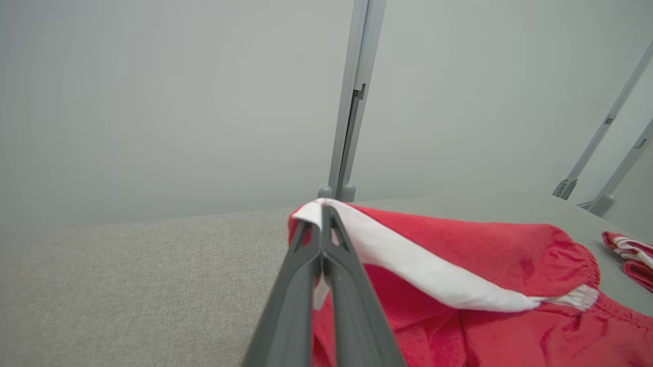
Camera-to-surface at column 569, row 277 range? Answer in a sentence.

The depth at the surface at column 569, row 277 is 234 millimeters.

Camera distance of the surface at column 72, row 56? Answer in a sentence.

The surface at column 72, row 56 sits 373 millimeters from the camera.

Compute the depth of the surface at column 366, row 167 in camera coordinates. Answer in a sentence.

The distance between the lens and the surface at column 366, row 167 is 690 millimeters.

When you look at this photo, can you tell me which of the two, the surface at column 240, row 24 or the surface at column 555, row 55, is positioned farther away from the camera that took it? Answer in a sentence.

Out of the surface at column 240, row 24 and the surface at column 555, row 55, the one further from the camera is the surface at column 555, row 55.

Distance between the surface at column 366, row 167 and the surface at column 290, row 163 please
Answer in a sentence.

The segment joining the surface at column 366, row 167 and the surface at column 290, row 163 has a length of 217 millimeters.

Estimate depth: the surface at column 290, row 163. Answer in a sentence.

The distance from the camera to the surface at column 290, row 163 is 600 millimeters.

